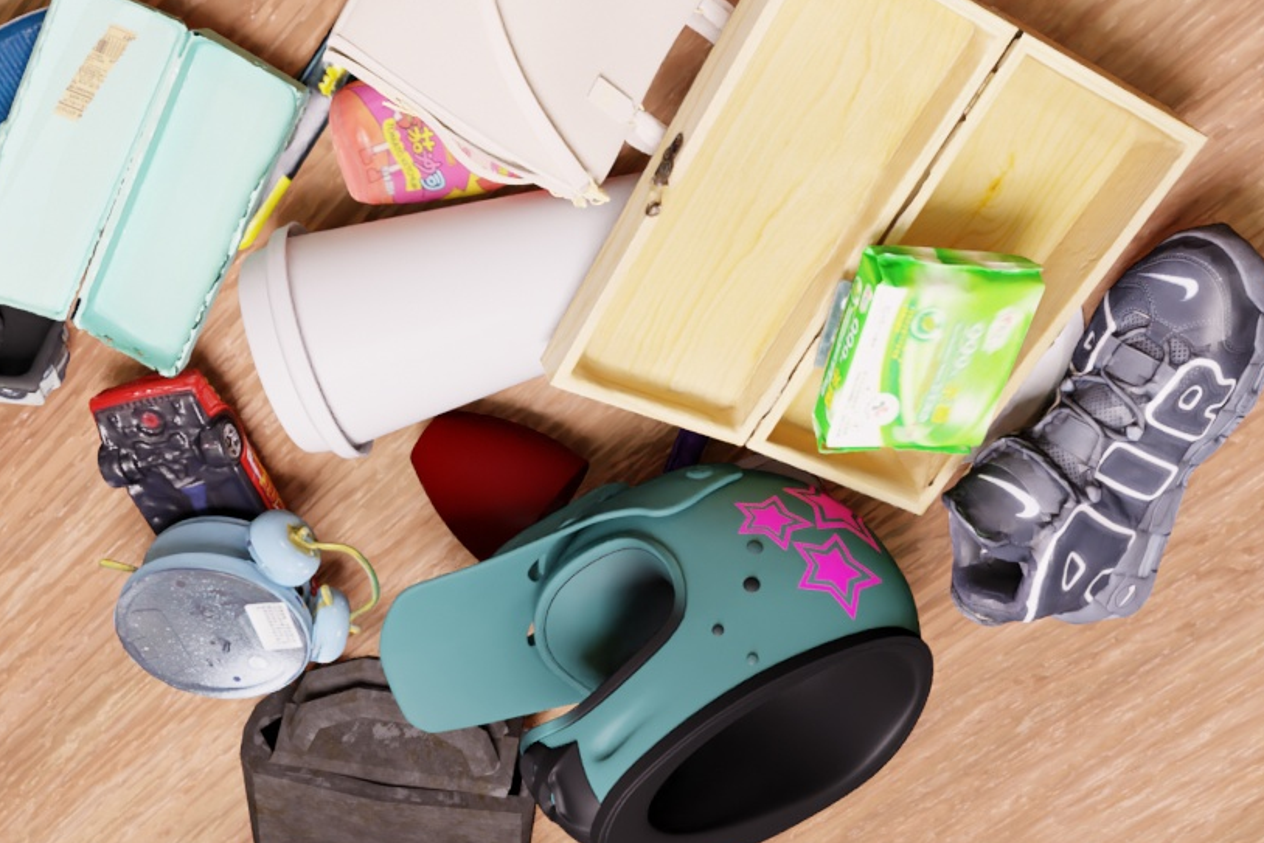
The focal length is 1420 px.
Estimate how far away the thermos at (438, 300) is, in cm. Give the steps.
Edges: (239, 270), (622, 211)
Physical size across the view ≈ 21.0 cm
Size in the image = √((622 - 239)² + (270 - 211)²) = 388 px
Distance from the camera = focal length · physical size / size in the image = 1420 · 21.0 / 388 = 76.9 cm
